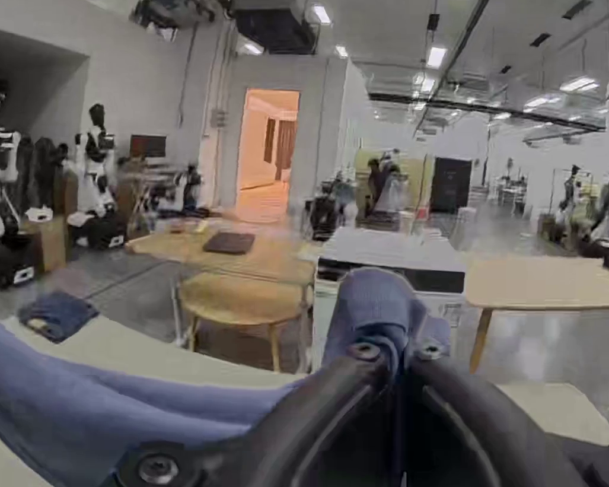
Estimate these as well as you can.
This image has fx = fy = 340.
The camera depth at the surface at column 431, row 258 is 1.3 m.
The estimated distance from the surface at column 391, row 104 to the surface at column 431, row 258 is 7.0 m.
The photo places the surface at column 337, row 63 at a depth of 5.6 m.
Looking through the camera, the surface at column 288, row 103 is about 6.4 m away.
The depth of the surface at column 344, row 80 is 5.7 m.
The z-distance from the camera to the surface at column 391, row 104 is 7.2 m.
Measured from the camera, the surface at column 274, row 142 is 6.6 m away.
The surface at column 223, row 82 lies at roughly 5.9 m from the camera.
